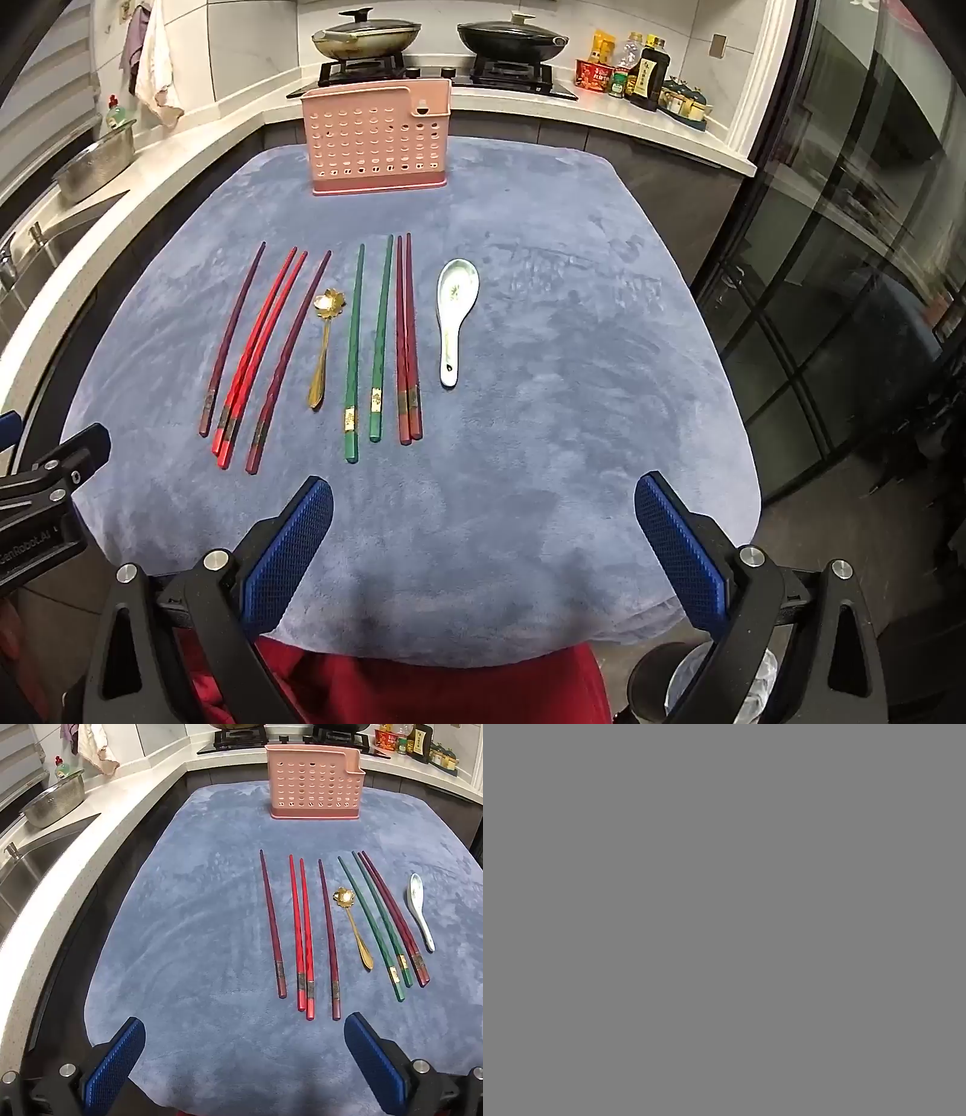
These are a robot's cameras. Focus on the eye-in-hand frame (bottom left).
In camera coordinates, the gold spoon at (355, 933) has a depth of 27 cm.
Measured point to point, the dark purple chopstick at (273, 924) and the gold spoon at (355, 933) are 10 cm apart.
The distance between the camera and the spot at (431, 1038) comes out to 17 cm.
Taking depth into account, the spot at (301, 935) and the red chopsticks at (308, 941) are 1 cm apart.
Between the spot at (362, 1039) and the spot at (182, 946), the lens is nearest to the spot at (362, 1039).
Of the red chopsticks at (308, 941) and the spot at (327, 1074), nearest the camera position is the spot at (327, 1074).
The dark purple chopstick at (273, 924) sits 29 cm from the camera.
